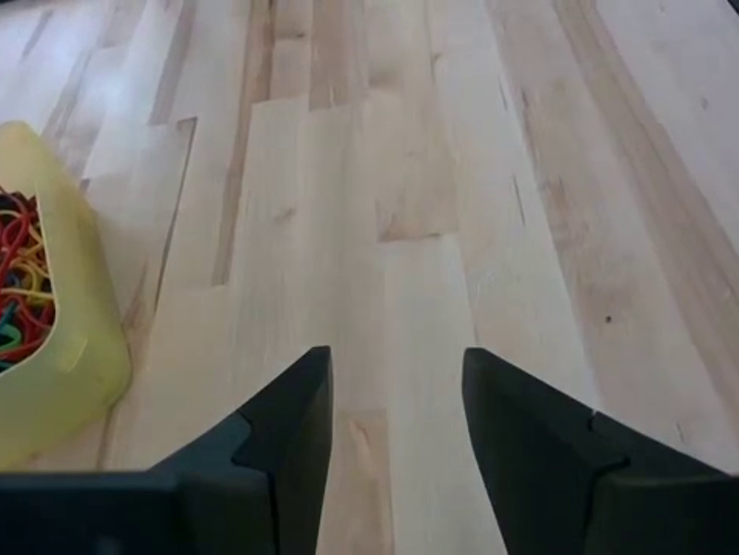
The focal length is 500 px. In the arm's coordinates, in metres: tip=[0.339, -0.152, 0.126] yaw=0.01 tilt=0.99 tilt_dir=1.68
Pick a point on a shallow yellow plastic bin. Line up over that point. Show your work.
Shallow yellow plastic bin: at (46, 398)
Going straight down, the gripper lands at: (423, 497)
Offset right in the image ≈ -0.164 m
Offset up in the image ≈ 0.040 m
Image right, in the arm's axes = (cos(yaw), sin(yaw)) = (cos(0.01), sin(0.01)) = (1.000, 0.010)
Image up, in the arm's axes = (-sin(yaw), cos(yaw)) = (-0.010, 1.000)
Move = offset right × image right + offset up × image up = -0.164 × (1.000, 0.010) + 0.040 × (-0.010, 1.000) = (-0.164, 0.038) m
Target = tip + move = (0.339, -0.152) + (-0.164, 0.038) = (0.175, -0.114) m
Distance to move = √((-0.164)² + 0.038²) = 0.168 m
Lined up before the move (within 0.02 m)? 0.168 ≥ 0.02, so no
